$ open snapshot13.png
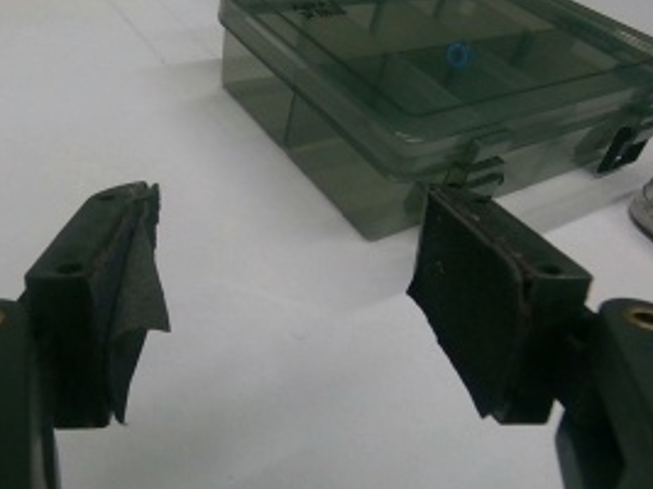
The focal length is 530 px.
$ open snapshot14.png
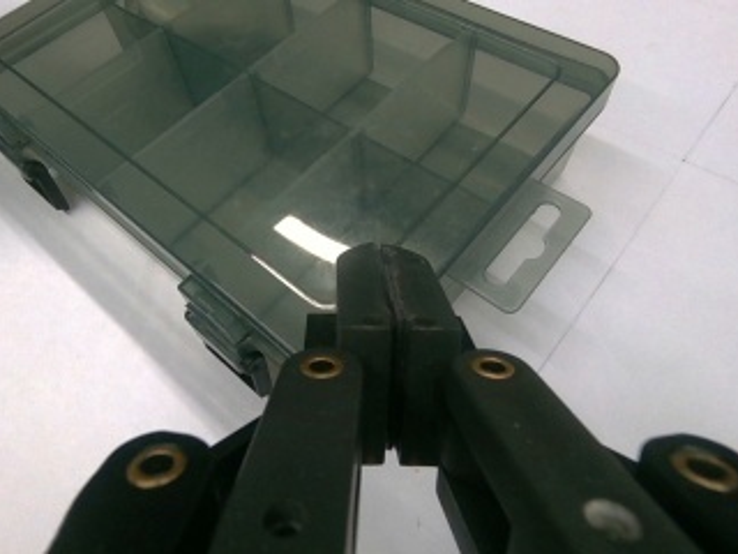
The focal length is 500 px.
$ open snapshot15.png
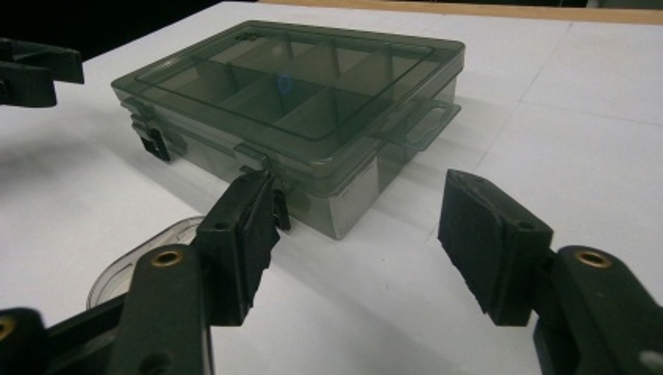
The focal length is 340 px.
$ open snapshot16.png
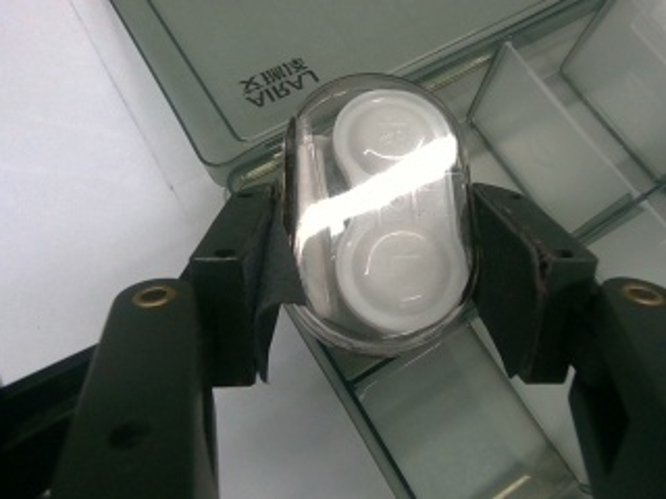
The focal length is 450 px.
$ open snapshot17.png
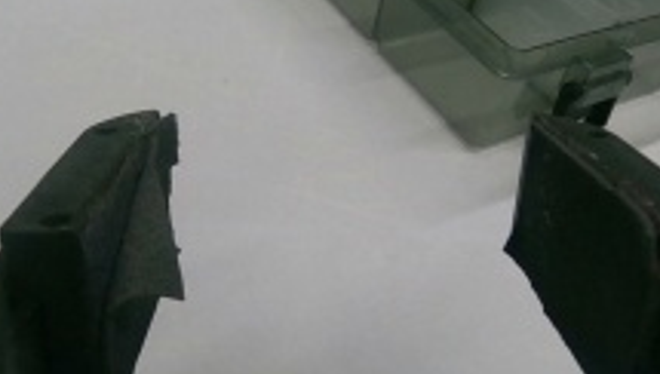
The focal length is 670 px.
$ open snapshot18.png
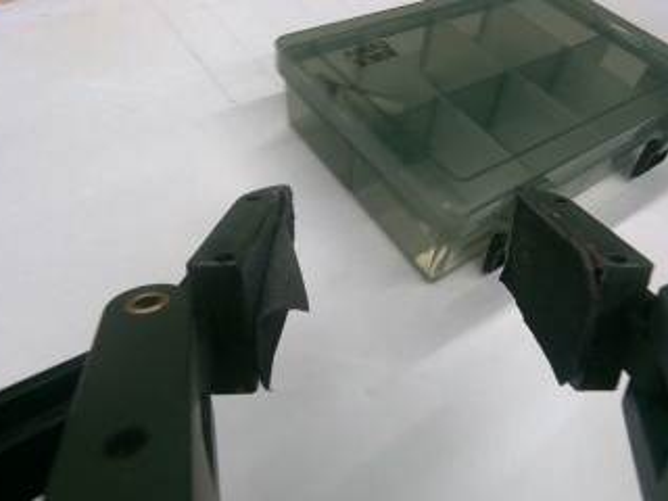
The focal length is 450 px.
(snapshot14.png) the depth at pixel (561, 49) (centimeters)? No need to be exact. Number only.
16
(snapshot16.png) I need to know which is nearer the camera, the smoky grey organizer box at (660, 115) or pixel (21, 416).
pixel (21, 416)
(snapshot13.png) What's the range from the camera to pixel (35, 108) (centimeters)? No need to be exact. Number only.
22
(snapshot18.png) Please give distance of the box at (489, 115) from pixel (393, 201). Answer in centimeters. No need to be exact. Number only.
6
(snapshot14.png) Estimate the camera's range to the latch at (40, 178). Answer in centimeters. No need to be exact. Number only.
18
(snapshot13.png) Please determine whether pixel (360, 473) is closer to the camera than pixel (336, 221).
Yep.
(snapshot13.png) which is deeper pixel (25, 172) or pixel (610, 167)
pixel (610, 167)
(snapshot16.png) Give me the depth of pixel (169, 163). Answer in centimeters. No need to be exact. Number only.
17
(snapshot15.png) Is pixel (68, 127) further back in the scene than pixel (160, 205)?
Yep.
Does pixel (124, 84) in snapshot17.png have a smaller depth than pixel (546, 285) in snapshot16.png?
Nope.
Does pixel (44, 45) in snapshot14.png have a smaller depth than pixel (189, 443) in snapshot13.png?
Nope.
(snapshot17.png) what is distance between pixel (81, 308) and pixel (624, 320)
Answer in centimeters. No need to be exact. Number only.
7
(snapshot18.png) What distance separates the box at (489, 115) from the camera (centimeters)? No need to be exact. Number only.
20
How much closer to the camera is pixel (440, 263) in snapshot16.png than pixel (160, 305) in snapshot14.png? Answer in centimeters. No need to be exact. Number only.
8
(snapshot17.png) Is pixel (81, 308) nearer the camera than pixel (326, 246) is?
Yep.
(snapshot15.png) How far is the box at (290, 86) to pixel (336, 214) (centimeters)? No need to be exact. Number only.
10
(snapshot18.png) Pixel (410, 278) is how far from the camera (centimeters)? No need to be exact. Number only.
20
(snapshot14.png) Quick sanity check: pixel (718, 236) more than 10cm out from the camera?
Yep.
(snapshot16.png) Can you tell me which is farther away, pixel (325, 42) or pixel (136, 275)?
pixel (325, 42)
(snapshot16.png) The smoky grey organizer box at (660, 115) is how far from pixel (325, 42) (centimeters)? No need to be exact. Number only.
13
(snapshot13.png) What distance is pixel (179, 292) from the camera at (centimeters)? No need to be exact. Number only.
17
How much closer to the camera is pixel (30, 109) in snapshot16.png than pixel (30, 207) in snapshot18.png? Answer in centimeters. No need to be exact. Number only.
4
